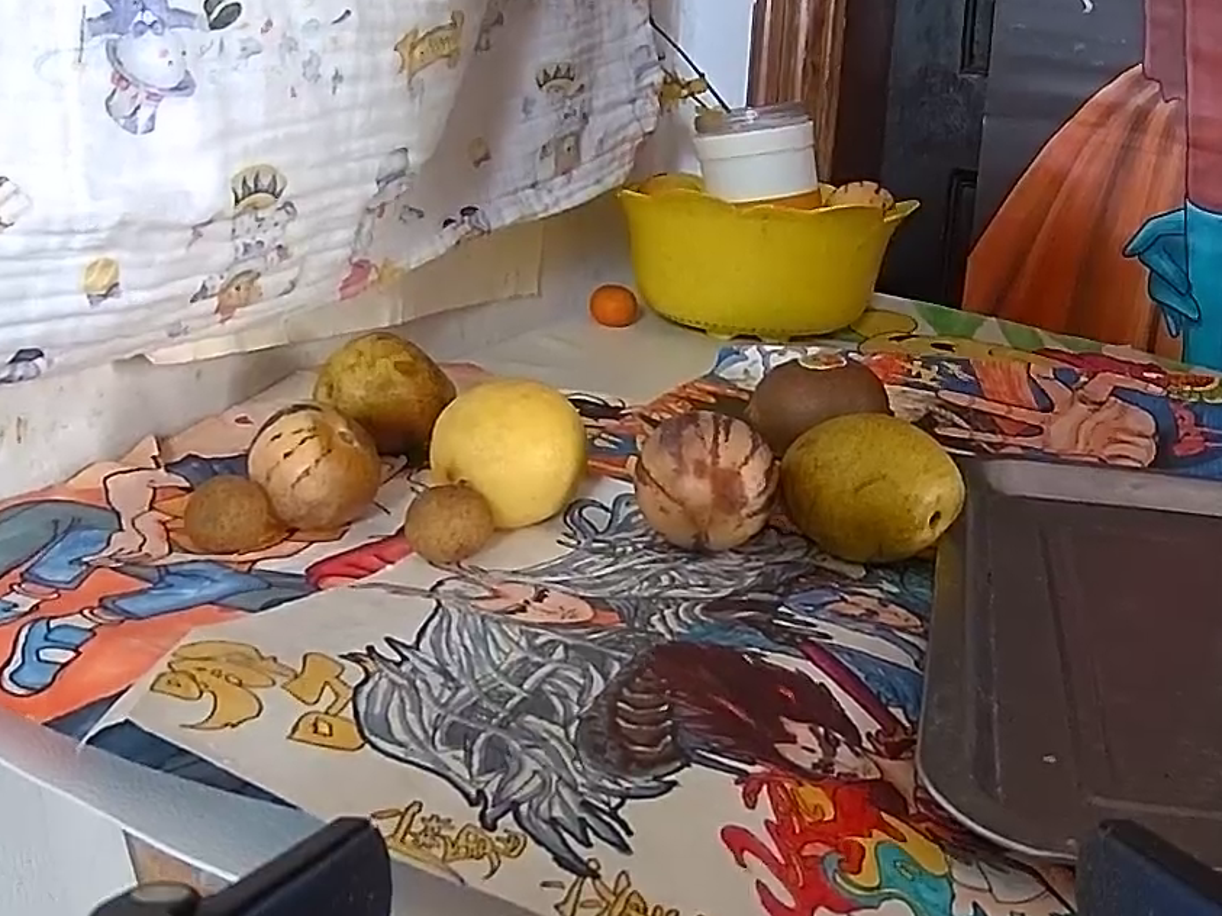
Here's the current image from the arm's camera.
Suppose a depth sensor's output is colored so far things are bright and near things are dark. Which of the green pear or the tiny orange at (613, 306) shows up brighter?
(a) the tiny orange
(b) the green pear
a
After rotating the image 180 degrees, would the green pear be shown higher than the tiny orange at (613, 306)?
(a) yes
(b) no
a
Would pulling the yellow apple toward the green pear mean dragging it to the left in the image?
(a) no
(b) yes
a
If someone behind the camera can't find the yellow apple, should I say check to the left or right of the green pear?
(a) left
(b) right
a
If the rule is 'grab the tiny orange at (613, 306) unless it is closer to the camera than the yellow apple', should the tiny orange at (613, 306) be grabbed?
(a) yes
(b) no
a
